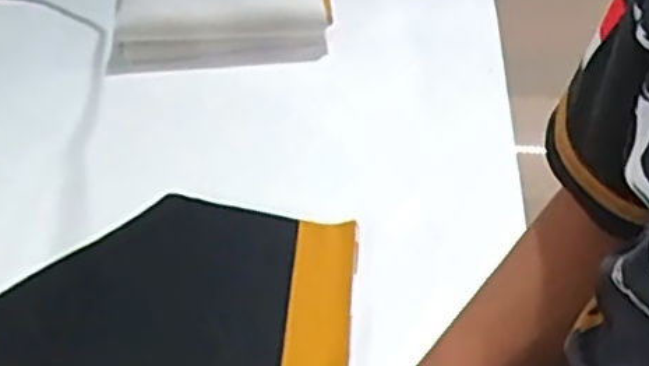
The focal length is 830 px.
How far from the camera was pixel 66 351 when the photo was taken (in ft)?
2.152

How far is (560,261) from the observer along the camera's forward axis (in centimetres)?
46.0

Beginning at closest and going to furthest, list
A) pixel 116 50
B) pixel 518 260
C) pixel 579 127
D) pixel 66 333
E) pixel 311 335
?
1. pixel 579 127
2. pixel 518 260
3. pixel 311 335
4. pixel 66 333
5. pixel 116 50

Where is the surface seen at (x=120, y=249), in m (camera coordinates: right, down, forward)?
(-0.165, 0.054, 0.677)

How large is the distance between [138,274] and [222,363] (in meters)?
0.106

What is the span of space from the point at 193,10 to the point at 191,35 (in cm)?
2.5

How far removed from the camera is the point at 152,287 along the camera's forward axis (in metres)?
0.690

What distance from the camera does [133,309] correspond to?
2.240ft

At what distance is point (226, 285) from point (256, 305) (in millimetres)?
31

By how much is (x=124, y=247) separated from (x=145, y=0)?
280mm

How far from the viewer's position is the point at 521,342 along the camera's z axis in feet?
1.470

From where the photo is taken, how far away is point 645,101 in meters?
0.268

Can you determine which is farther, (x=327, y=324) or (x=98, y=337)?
(x=98, y=337)

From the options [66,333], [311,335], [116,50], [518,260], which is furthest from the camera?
[116,50]

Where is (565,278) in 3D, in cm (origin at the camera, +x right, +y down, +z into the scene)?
(13.4, 5.3, 45.4)

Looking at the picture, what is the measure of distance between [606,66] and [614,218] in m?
0.083

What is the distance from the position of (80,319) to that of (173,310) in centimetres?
7.6

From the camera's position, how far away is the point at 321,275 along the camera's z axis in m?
0.622

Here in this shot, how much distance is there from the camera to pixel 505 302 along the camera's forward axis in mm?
463

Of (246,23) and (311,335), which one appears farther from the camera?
(246,23)

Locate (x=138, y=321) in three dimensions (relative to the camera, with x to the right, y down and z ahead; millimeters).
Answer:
(-152, 114, 686)

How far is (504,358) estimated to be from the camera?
0.445 metres

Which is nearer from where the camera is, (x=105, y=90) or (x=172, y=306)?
(x=172, y=306)
